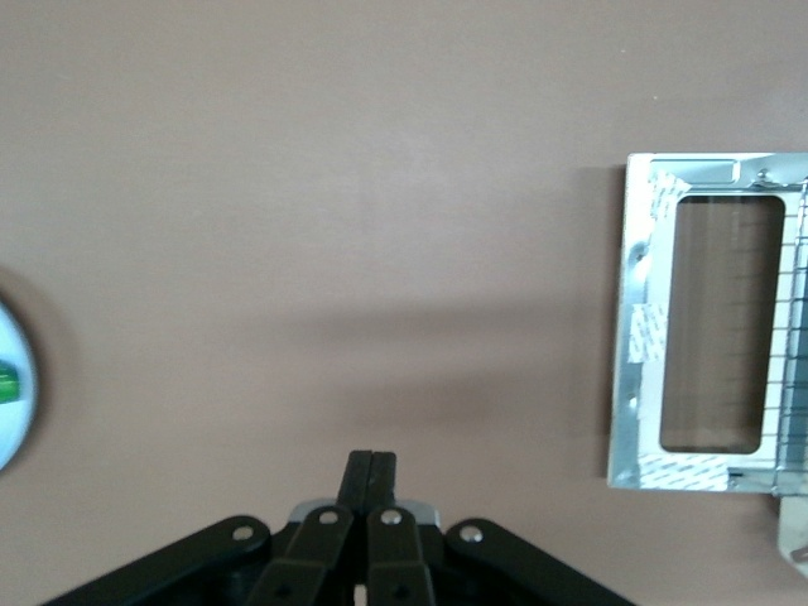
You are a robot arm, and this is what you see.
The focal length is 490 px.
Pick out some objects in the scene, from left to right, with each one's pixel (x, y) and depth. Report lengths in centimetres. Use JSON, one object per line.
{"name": "green object", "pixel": [9, 376], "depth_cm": 43.6}
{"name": "silver metal frame", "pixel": [655, 183], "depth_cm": 39.6}

